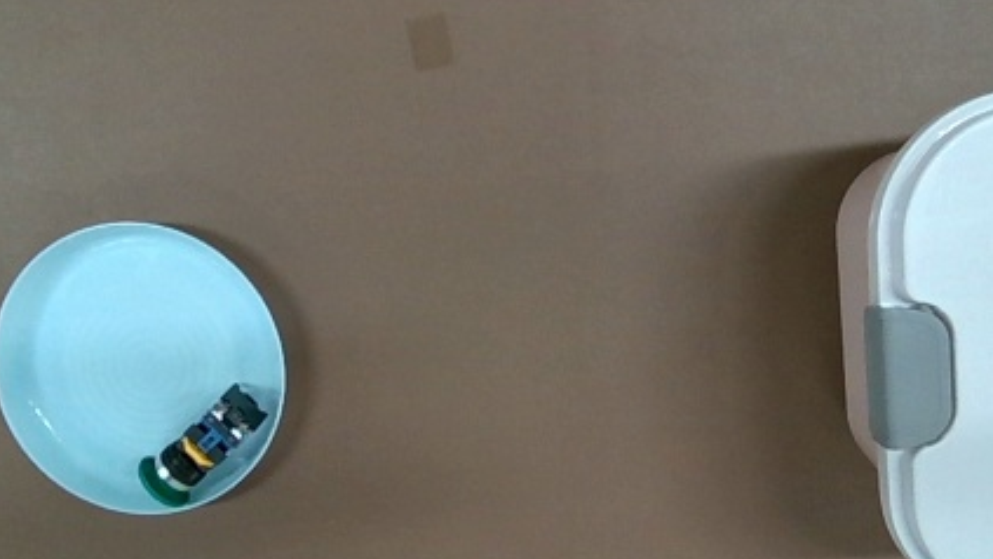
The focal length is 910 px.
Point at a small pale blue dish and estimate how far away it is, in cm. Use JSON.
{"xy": [127, 325], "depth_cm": 57.1}
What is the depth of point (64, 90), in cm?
55.2
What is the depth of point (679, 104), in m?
0.537
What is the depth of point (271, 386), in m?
0.569
